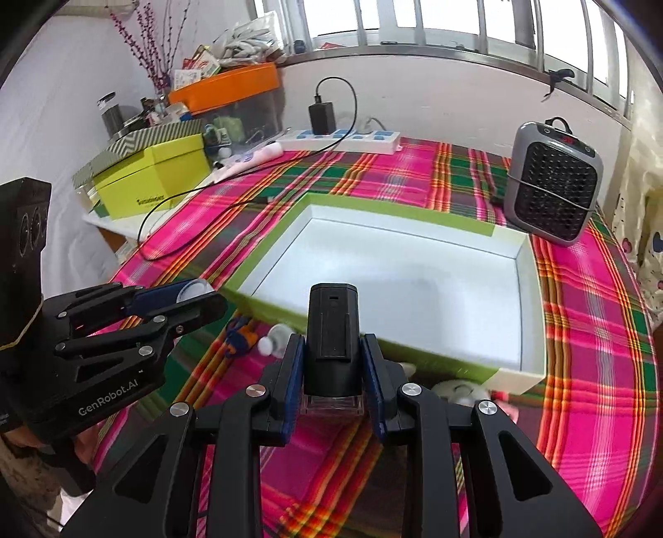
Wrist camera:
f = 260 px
distance camera to the point at <158, 303>: 14.3 centimetres.
larger camera distance the point at <427, 107> or the point at <482, 321>: The point at <427, 107>.
farther-by the point at <242, 208> vs the point at <498, 265>: 13.2 centimetres.
the point at <338, 239> depth value: 26.4 centimetres.
Euclidean distance the point at <487, 315> to the point at <427, 107>: 50.6 centimetres.
d(the point at <242, 208>, the point at <158, 303>): 23.2 centimetres.
sensor-to-point at <487, 315> distance: 18.0 centimetres.
